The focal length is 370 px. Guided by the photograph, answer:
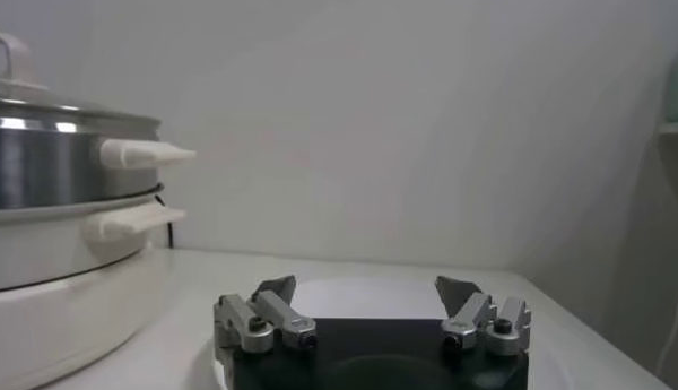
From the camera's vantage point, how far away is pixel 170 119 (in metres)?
0.647

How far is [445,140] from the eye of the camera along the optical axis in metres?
0.635

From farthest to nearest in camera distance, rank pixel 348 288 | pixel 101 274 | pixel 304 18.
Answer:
pixel 304 18
pixel 348 288
pixel 101 274

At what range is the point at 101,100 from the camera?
64.9 cm

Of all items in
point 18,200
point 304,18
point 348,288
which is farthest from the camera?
point 304,18

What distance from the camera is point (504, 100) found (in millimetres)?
622

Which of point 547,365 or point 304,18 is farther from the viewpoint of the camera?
point 304,18

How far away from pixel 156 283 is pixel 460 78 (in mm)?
542

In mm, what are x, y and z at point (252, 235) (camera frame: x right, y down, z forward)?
(-155, 73, 671)

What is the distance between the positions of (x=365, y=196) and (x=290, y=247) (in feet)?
0.536

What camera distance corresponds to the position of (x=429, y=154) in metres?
0.640

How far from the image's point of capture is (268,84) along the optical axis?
629 mm

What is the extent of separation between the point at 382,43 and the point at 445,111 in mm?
155

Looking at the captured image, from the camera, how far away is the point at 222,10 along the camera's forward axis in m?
0.616

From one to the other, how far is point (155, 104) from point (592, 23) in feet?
2.461

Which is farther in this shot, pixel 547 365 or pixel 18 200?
pixel 547 365

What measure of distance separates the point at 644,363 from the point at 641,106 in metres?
0.494

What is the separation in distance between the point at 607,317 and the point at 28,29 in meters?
1.154

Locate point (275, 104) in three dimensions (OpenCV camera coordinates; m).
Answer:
(-0.108, -0.154, 0.635)

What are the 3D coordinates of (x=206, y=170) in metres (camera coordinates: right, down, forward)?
(-0.232, -0.043, 0.654)

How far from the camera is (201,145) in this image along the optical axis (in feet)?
2.128

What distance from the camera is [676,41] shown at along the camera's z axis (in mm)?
599

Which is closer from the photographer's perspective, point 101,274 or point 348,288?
point 101,274
